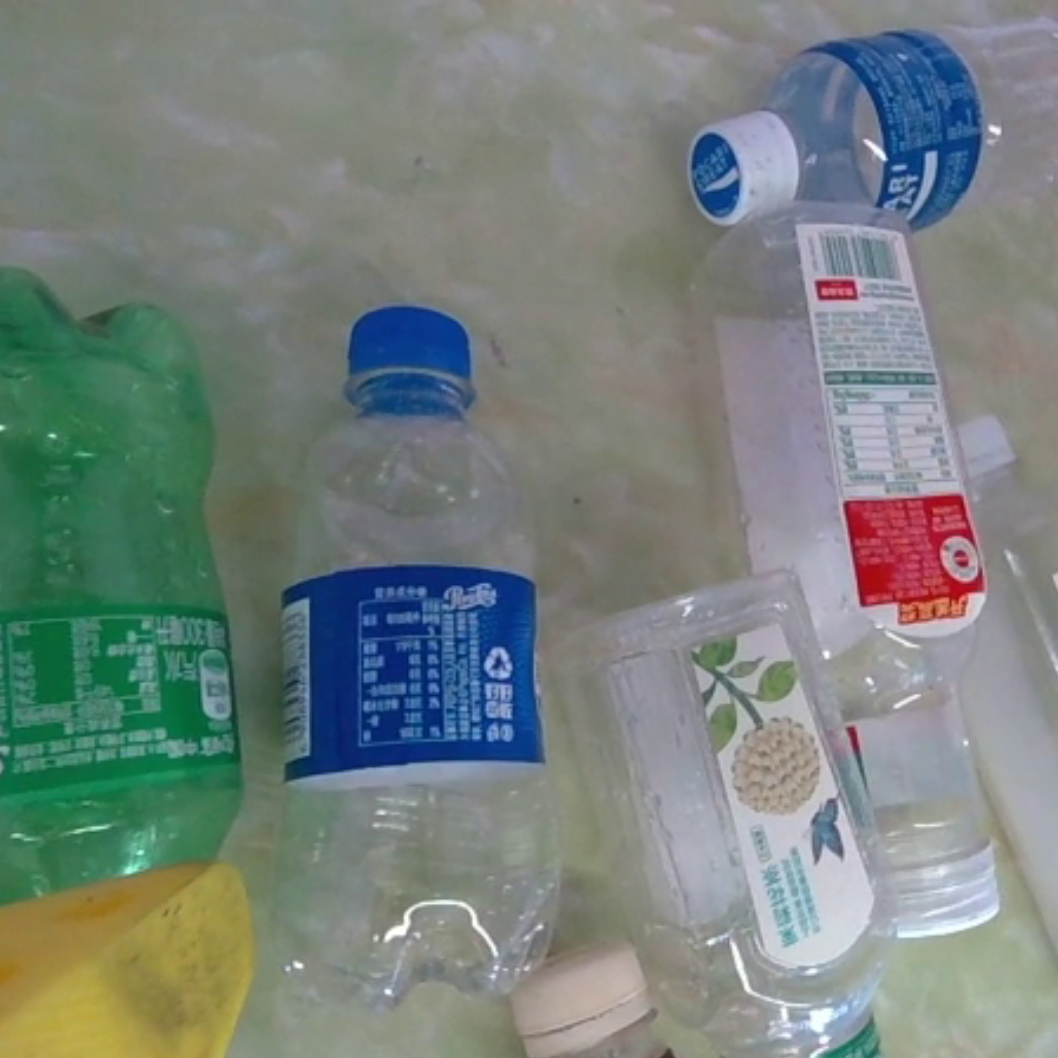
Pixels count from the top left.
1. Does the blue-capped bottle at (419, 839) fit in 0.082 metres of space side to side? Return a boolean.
true
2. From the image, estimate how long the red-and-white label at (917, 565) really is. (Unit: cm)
11.7 centimetres
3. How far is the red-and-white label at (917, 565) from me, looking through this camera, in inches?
9.7 inches
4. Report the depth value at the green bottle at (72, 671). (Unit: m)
0.163 metres
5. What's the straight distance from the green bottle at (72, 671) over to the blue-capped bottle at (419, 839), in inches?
2.8 inches
